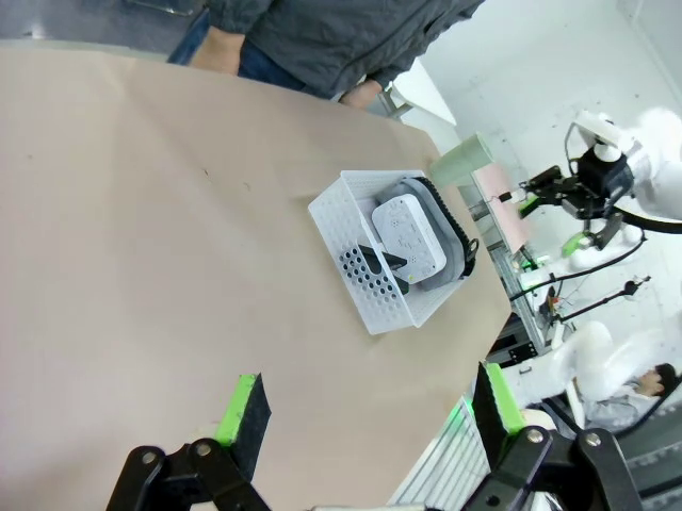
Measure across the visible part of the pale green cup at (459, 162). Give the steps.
Actual size: about 7.9 cm
Opposite edges: (452, 149), (467, 176)
Size in the image = sqrt((467 - 452)^2 + (176 - 149)^2) = 31 px
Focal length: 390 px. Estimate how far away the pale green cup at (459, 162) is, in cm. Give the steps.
Distance from the camera = focal length * actual size / size in the image = 390 * 7.9 / 31 = 99.4 cm
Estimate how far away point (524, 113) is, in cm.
248.4
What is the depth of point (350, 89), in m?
0.790
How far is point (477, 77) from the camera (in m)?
2.562
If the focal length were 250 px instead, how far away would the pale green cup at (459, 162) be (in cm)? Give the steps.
Distance from the camera = focal length * actual size / size in the image = 250 * 7.9 / 31 = 63.7 cm
